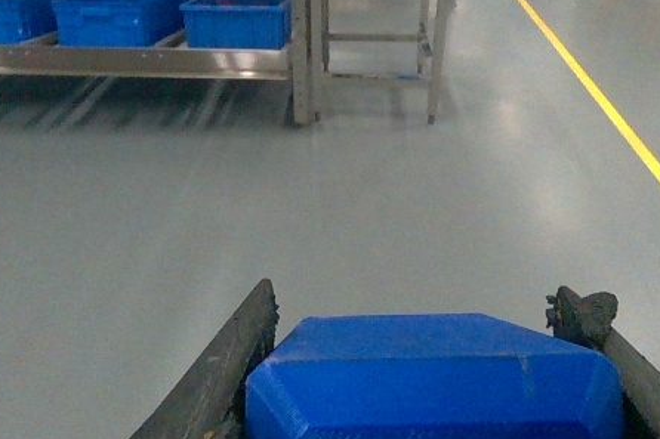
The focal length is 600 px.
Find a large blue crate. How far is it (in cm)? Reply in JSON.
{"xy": [381, 416], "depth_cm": 6.2}
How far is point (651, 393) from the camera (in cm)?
7.2
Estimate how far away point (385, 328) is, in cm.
7.9
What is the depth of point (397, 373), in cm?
6.7
